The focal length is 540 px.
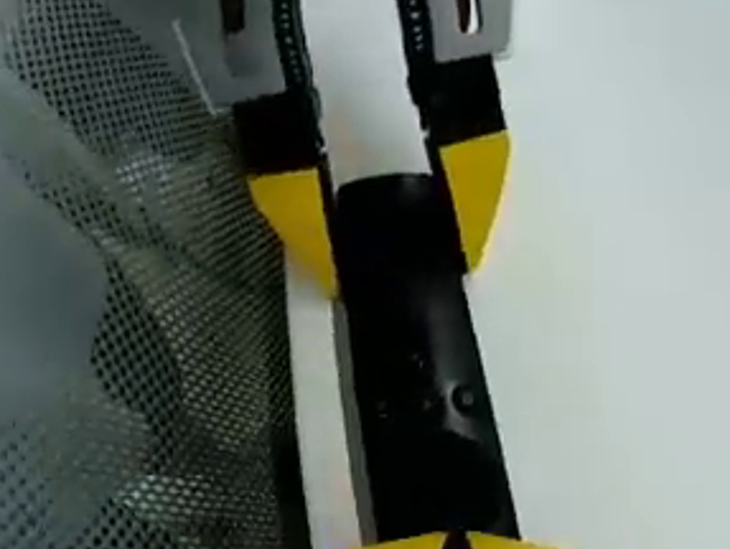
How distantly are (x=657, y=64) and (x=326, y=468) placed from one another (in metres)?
0.239

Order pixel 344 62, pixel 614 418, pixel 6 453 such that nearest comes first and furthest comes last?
pixel 6 453
pixel 614 418
pixel 344 62

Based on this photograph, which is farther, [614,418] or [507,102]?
[507,102]

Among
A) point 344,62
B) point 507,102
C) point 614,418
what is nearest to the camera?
point 614,418

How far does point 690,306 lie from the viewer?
16.1 centimetres

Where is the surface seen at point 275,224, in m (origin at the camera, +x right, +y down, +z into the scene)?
(-0.027, -0.015, 0.161)

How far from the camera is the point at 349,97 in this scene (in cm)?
23.9

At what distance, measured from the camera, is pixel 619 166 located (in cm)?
19.6

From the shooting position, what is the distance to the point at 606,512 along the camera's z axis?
0.440 ft

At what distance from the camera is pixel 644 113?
8.25 inches

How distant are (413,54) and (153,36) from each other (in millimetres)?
127

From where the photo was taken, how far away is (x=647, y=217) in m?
0.182

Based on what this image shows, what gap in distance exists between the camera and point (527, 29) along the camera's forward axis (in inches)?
9.90

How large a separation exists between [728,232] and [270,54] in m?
0.175

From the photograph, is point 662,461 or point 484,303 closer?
point 662,461

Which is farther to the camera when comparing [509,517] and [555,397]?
[555,397]

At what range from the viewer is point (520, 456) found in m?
0.148

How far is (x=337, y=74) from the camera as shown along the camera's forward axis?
0.823 feet

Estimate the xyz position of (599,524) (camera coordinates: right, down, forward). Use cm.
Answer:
(6.6, 7.3, 13.3)

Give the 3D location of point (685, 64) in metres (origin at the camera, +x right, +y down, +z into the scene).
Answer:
(0.159, -0.111, 0.224)

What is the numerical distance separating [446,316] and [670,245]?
0.299ft

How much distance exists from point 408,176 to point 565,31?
14.0 centimetres

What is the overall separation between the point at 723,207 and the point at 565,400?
0.108m
